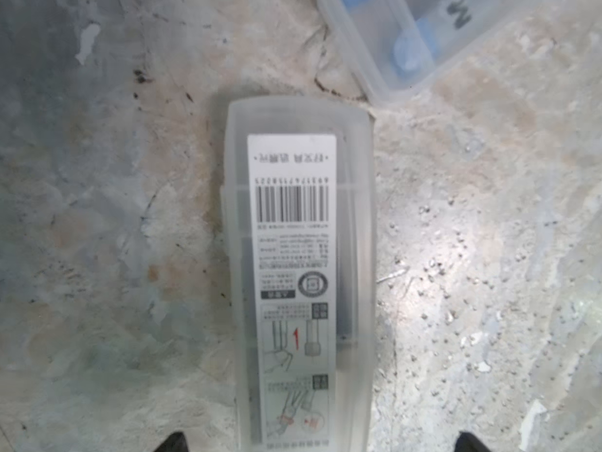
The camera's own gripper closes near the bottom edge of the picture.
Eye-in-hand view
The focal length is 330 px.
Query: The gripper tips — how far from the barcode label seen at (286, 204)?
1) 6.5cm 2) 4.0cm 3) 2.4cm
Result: 1) 6.5cm
